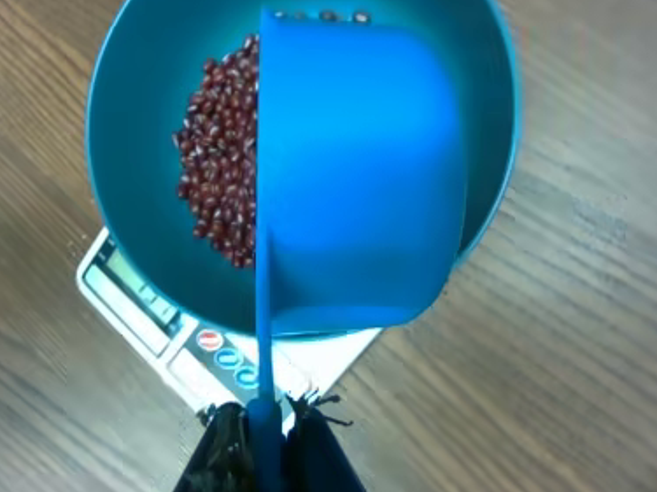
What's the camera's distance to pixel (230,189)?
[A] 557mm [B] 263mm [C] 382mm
B
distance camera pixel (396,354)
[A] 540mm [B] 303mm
B
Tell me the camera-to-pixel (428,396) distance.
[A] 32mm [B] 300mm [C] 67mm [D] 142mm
B
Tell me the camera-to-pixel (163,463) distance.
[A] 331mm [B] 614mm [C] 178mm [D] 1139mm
A
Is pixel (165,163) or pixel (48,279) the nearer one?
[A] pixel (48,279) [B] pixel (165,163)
B
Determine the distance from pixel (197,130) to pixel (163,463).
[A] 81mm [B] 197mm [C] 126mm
B
